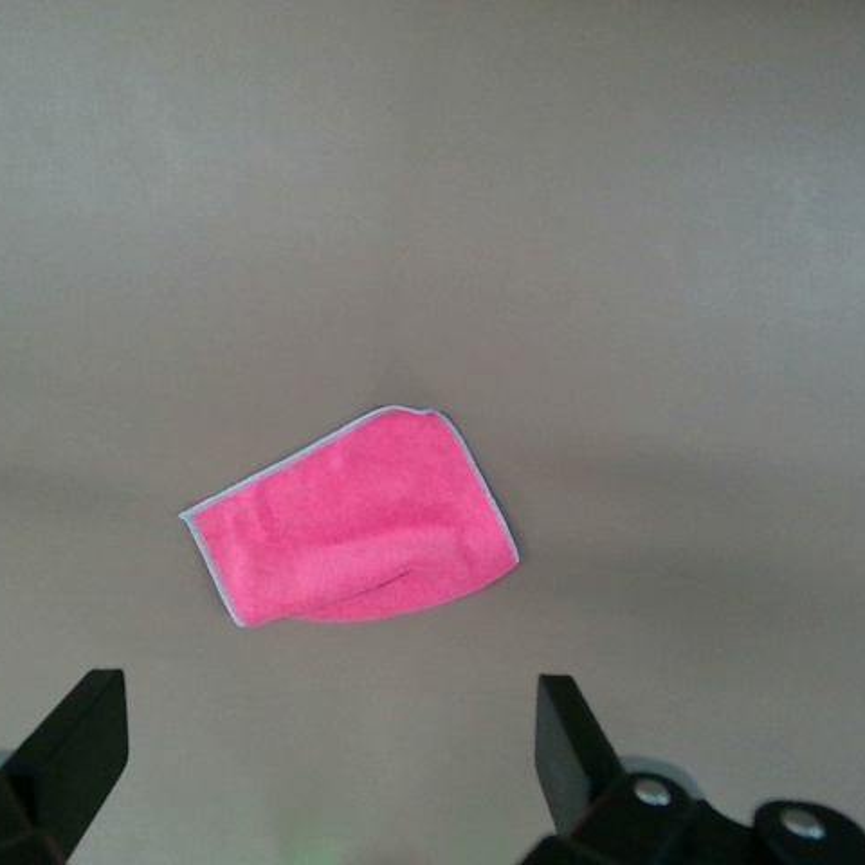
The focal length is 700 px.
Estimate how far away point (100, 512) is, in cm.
58.5
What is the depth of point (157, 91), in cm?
51.1
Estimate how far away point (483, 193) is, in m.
0.518
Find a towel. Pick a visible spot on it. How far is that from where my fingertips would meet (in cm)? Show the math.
Where the fingertips would meet: pixel (338, 689), depth ≈ 16.4 cm
Towel: pixel (377, 523), depth ≈ 57.5 cm
Ahead = object depth - fingertip depth = 57.5 - 16.4 = 41.1 cm
Right of the fingertips ≈ 0.5 cm
Down from the fingertips ≈ 1.3 cm
Distance = sqrt(ahead^2 + right^2 + down^2) = sqrt(41.1^2 + 0.5^2 + 1.3^2) = 41.1 cm
